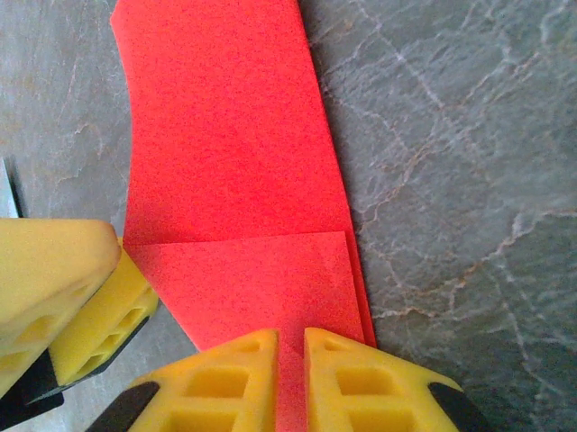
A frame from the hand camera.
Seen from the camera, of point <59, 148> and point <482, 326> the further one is point <59, 148>.
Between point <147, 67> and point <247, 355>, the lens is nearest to point <247, 355>.
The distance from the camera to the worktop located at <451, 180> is 6.6 cm.
